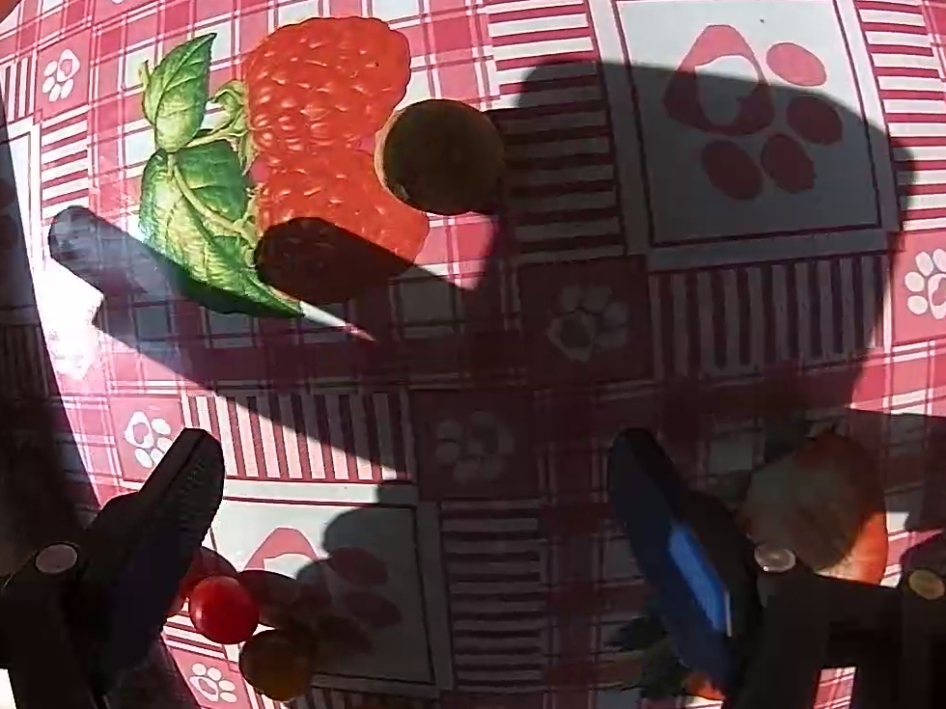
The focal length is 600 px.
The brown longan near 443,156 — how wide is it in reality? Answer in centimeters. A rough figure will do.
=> About 3 cm, judging by the image.
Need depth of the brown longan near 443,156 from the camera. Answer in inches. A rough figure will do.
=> About 5 in.
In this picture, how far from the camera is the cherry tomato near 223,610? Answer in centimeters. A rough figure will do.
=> 14 cm or so.
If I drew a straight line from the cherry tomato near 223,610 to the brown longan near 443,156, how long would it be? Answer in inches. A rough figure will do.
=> It's about 5 in.
